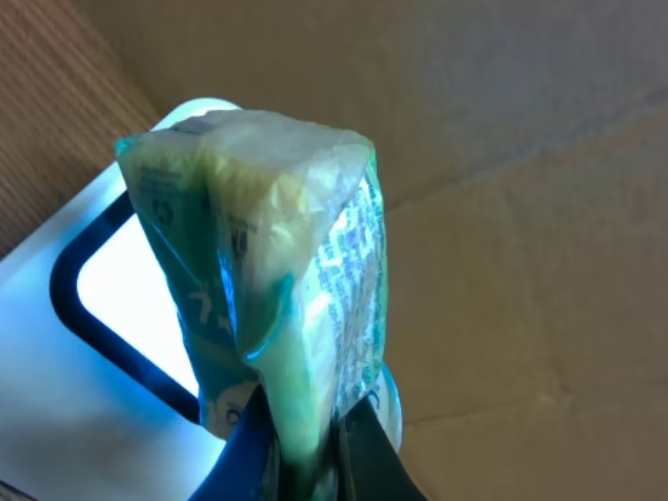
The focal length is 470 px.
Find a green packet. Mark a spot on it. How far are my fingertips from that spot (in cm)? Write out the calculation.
Where the fingertips would meet: pixel (323, 412), depth: about 9.5 cm
Green packet: pixel (253, 181), depth: about 6.7 cm
Ahead = object depth - fingertip depth = 6.7 - 9.5 = -2.8 cm
Right of the fingertips: about -1.0 cm
Down from the fingertips: about -4.4 cm
Distance = sqrt(ahead^2 + right^2 + down^2) = sqrt((-2.8)^2 + (-1.0)^2 + (-4.4)^2) = 5.3 cm
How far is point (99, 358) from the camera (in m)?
0.122
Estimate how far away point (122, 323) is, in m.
0.126
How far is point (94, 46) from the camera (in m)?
0.236
